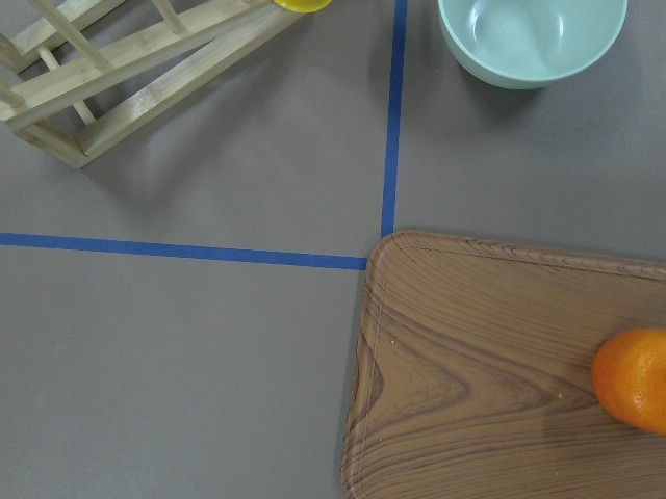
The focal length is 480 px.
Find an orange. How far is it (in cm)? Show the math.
Location: (635, 379)
Edge pixels: (628, 331), (628, 424)
Span in the image = 424 - 331 = 93 px
Physical span ≈ 6.2 cm
Depth = focal length · physical span / span in the image = 480 · 6.2 / 93 = 32.0 cm
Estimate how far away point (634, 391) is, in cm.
31.0
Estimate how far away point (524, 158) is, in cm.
38.7
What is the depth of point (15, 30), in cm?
41.0
